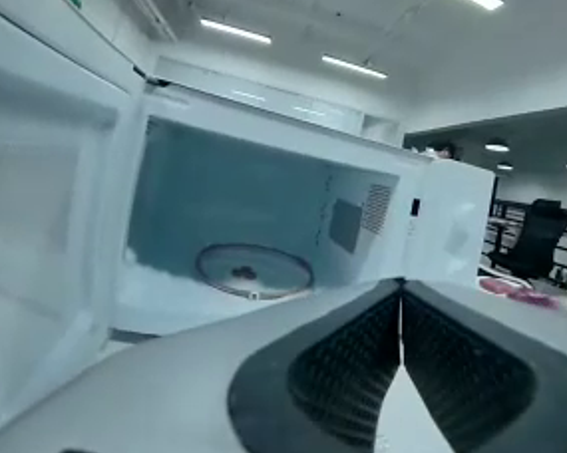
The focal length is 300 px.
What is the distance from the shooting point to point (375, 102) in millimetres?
5362

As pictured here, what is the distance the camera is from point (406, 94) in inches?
205.65

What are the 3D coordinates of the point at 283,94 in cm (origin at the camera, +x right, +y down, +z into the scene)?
(-10.7, -240.0, 535.2)

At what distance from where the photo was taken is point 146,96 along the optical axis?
0.867ft

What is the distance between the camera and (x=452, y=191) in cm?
32.7

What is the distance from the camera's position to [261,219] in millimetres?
576

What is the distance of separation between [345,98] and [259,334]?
5975 millimetres

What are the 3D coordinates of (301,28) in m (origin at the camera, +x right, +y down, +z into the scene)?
(0.107, -3.672, 4.981)

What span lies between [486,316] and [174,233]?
528mm

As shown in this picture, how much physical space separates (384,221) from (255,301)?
0.602 ft

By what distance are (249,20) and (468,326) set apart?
6418 millimetres

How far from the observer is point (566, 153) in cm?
312.2

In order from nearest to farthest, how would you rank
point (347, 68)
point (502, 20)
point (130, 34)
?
point (502, 20) → point (130, 34) → point (347, 68)

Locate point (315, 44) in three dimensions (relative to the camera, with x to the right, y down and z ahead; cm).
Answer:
(42.1, -350.0, 522.0)

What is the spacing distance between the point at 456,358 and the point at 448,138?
556.2cm

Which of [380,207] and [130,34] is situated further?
[130,34]

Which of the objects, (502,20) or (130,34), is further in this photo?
(130,34)

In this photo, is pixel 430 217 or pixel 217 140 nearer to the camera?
pixel 430 217

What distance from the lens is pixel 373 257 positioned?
1.284 feet

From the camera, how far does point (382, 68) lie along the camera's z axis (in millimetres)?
5170

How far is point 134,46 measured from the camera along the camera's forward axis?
479.3 centimetres

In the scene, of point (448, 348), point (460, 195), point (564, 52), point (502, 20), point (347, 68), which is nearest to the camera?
point (448, 348)

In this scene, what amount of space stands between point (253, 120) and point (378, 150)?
0.473ft
